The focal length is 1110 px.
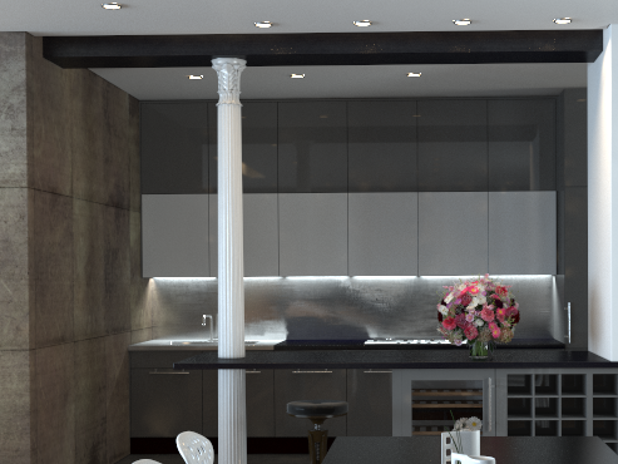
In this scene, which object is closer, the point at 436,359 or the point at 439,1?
the point at 439,1

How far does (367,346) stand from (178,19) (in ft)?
11.2

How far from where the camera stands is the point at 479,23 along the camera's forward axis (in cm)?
676

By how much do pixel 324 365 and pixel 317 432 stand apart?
41cm

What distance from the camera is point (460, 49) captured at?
7122 mm

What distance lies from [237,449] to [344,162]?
3.15 meters

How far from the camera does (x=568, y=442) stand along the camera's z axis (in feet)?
15.7

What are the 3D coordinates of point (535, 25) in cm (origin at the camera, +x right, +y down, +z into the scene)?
(139, -126, 681)

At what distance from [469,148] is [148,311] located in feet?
10.4

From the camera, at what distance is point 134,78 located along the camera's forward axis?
8.74 meters

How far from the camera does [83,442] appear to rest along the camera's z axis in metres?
8.05

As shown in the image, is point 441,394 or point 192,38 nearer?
point 441,394

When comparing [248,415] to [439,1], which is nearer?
[439,1]

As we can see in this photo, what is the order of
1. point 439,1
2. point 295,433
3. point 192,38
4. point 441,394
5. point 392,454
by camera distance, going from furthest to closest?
1. point 295,433
2. point 192,38
3. point 441,394
4. point 439,1
5. point 392,454

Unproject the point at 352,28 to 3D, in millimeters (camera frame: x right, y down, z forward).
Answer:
(275, -1252, 6933)

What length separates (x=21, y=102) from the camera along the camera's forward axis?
710 centimetres

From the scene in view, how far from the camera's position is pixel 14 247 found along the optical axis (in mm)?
7077

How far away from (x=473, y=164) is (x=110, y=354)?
338cm

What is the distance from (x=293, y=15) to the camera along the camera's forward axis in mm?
6622

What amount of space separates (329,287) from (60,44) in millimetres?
3524

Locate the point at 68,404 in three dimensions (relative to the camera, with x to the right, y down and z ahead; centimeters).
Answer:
(-165, 119, 774)

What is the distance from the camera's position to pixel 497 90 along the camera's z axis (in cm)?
920

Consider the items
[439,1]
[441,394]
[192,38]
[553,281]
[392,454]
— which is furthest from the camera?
[553,281]
